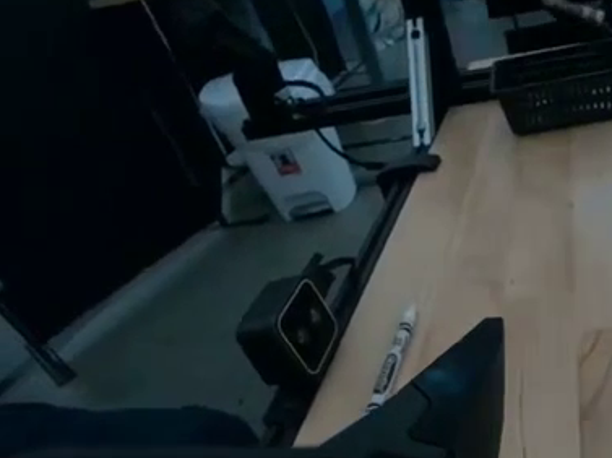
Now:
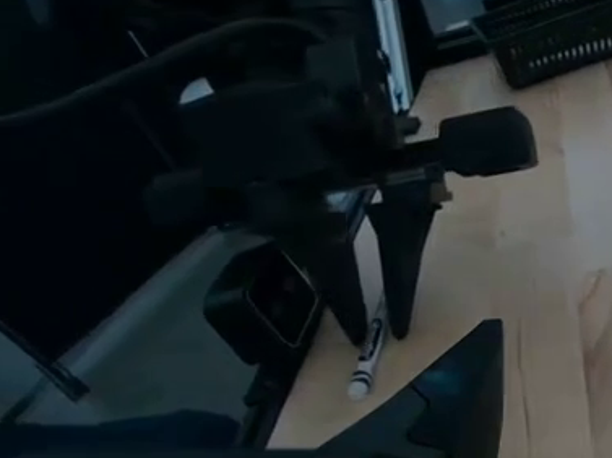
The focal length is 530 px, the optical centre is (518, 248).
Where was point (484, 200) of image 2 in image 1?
[495, 246]
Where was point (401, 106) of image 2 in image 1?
[423, 141]
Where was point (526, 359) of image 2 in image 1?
[526, 407]
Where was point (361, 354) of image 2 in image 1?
[375, 387]
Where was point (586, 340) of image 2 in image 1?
[582, 394]
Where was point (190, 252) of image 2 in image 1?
[190, 246]
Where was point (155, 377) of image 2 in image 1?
[142, 368]
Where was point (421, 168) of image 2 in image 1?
moved
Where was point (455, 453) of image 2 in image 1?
on the gripper
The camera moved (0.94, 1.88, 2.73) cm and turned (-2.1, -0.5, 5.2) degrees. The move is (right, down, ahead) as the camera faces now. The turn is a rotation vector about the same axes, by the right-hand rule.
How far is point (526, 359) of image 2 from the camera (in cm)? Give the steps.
In image 1: (526, 407)
Lens distortion: small
With the camera's turn undone = (526, 407) rotated by (2.1, 0.5, -5.2) degrees = (544, 385)
Disparity in y = 385 - 359 = 26 px
Pixels from centre = 385 - 248 = 137 px
Depth = (focal length · move down - pixels from centre · move ahead) / disparity = (530 · 1.88 - 137 · 2.73) / 26 = (996.4 - 374.01) / 26 = 622.39 / 26 = 23.9 cm
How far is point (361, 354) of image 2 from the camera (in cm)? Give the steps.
In image 1: (375, 387)
Lens distortion: small
With the camera's turn undone = (375, 387) rotated by (2.1, 0.5, -5.2) degrees = (393, 378)
Disparity in x = 393 - 361 = 32 px
Pixels from centre = 393 - 518 = -125 px
Depth = (focal length · move right - pixels from centre · move ahead) / disparity = (530 · 0.94 - (-125) · 2.73) / 32 = (498.2 - (-341.25)) / 32 = 839.45 / 32 = 26.2 cm
